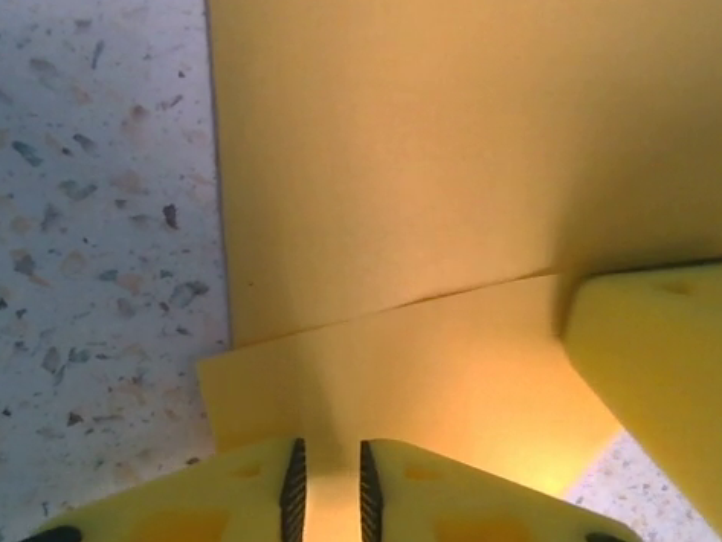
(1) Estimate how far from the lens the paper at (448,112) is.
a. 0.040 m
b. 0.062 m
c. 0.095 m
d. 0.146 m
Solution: c
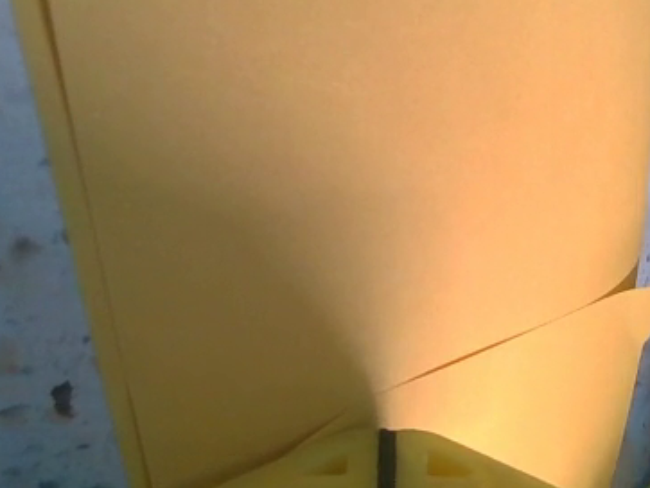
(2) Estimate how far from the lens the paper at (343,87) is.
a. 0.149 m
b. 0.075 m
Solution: b
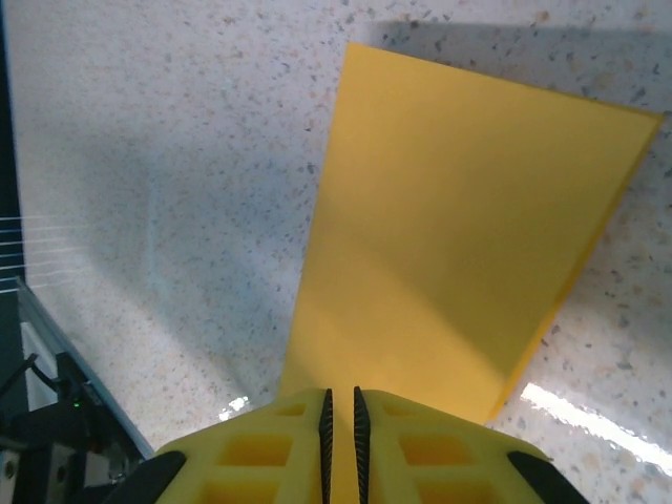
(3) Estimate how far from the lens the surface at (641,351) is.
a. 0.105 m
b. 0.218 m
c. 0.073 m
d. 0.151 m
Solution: a
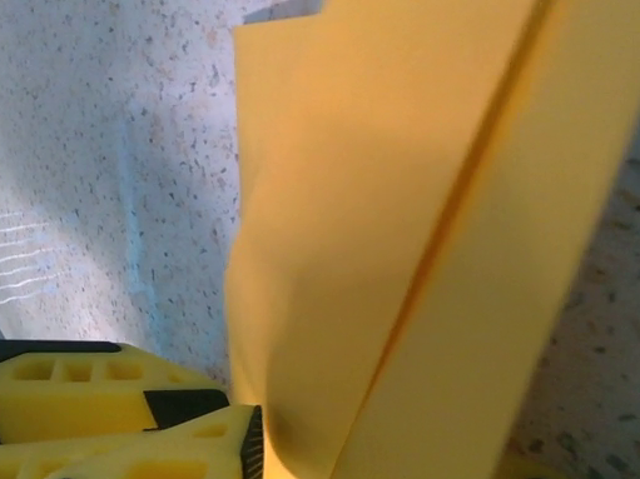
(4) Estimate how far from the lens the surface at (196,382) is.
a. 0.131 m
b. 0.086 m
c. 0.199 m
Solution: a
